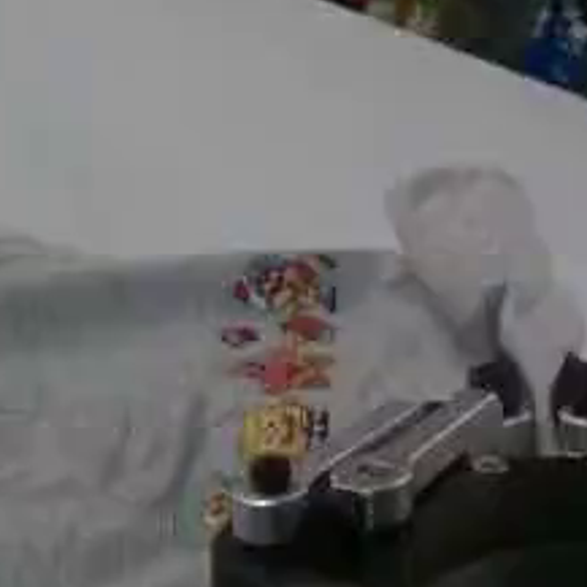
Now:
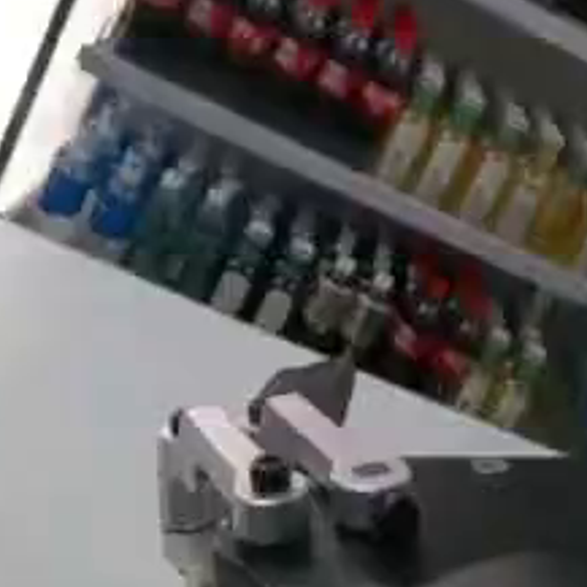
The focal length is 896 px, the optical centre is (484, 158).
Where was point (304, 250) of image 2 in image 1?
out of view
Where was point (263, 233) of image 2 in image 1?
out of view
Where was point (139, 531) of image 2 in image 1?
out of view
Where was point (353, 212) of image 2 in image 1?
out of view
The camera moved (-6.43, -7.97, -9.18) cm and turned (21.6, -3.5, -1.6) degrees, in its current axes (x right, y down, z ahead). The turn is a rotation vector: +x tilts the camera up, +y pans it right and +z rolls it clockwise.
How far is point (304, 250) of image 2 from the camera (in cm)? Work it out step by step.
Same point in image 1: out of view, so can't triangulate
Depth ≈ 143.1 cm
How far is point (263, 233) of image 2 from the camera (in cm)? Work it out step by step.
Same point in image 1: out of view, so can't triangulate
Depth ≈ 140.6 cm
